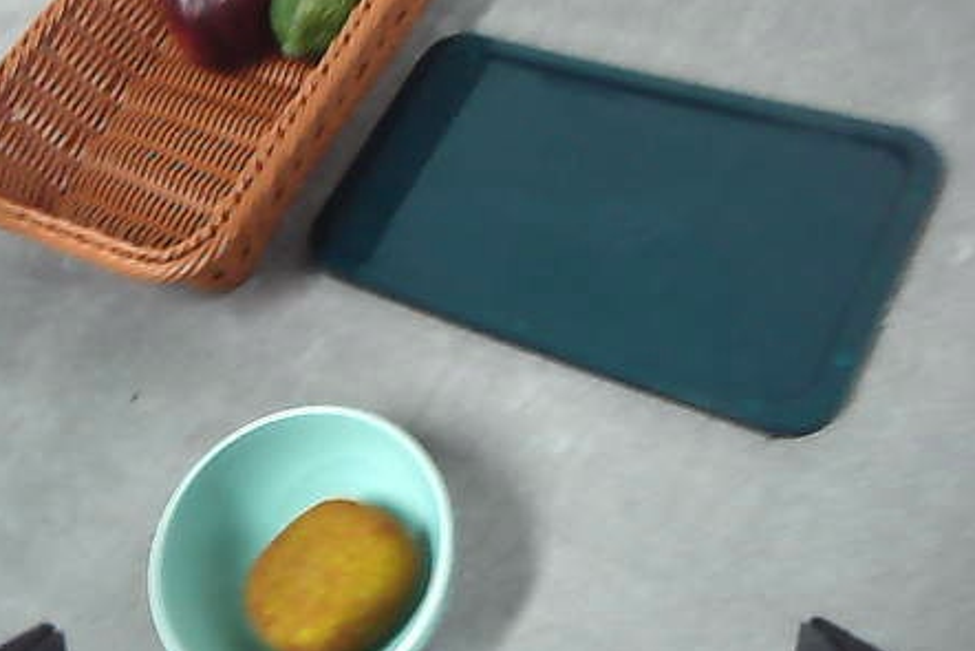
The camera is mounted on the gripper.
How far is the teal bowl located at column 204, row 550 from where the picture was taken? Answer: 16.1 inches
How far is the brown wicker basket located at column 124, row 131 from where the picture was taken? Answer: 22.3 inches
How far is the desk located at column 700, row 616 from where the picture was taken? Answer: 15.1 inches
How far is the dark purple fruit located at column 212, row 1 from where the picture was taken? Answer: 20.4 inches
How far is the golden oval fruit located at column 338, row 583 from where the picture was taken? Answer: 14.8 inches
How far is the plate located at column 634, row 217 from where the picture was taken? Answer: 18.3 inches
